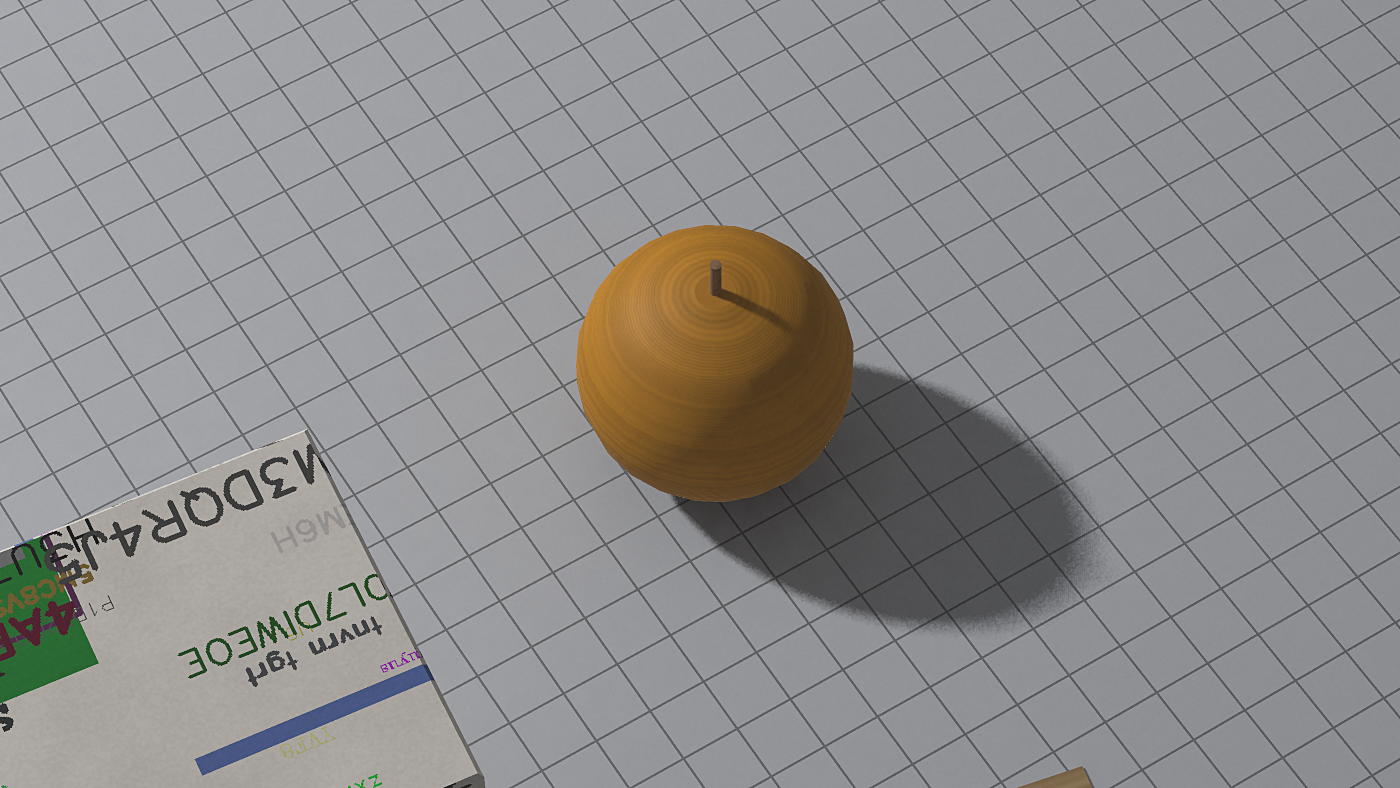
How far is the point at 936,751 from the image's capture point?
85.3cm

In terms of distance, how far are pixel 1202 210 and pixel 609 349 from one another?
0.163 meters

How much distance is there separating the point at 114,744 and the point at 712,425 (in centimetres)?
22.8

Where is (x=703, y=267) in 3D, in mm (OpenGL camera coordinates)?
(1, 28, -854)

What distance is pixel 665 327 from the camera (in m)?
0.847

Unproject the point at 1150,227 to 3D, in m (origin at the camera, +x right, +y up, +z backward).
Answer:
(0.107, 0.039, -0.929)

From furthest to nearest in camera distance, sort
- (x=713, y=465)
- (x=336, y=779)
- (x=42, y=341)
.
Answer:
(x=42, y=341) > (x=713, y=465) > (x=336, y=779)

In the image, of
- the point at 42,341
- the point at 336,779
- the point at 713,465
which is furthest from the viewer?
the point at 42,341

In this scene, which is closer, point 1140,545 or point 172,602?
point 172,602

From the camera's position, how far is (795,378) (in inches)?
33.42

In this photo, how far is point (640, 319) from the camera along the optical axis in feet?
2.791

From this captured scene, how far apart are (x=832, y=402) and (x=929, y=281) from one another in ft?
0.236

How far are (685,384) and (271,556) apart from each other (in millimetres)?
192

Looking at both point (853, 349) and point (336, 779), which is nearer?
point (336, 779)

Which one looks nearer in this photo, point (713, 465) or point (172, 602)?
point (172, 602)

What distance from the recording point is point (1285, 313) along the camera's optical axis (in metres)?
0.916

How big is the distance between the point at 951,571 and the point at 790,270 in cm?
7.8

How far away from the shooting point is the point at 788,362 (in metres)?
0.848

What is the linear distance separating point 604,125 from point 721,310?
112 millimetres

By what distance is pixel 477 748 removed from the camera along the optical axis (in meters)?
0.854

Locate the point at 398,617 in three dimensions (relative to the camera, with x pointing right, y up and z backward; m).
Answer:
(-0.051, -0.038, -0.661)

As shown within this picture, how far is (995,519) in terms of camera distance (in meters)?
0.885

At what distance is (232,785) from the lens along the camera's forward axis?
2.113 feet
